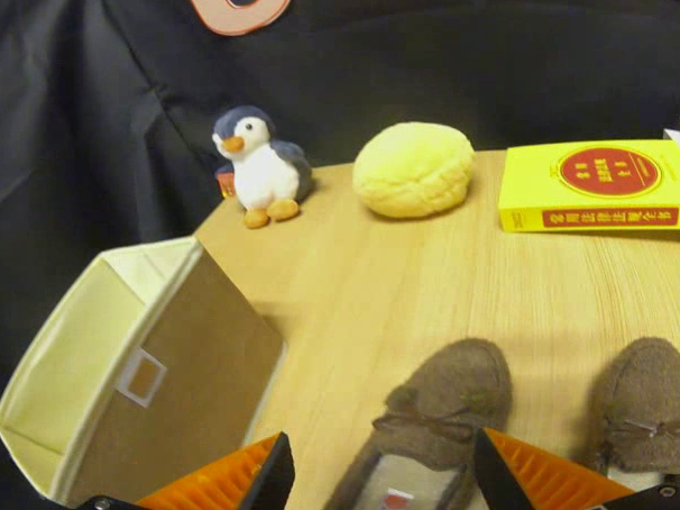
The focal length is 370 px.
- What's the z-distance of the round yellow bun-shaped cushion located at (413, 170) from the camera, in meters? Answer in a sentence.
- Looking through the camera, the round yellow bun-shaped cushion located at (413, 170) is about 0.430 m away.
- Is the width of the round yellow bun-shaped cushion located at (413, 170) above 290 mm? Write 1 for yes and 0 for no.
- 0
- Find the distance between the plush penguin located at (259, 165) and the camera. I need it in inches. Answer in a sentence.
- The z-distance from the camera to the plush penguin located at (259, 165) is 21.4 in.
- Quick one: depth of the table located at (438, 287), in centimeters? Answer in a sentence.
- Relative to the camera, the table located at (438, 287) sits at a depth of 39.6 cm.
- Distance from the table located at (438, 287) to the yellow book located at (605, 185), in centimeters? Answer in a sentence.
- In the real scene, the yellow book located at (605, 185) and the table located at (438, 287) are separated by 23.9 cm, point to point.
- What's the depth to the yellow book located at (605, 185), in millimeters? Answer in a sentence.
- Along the camera's viewing axis, the yellow book located at (605, 185) is 352 mm out.
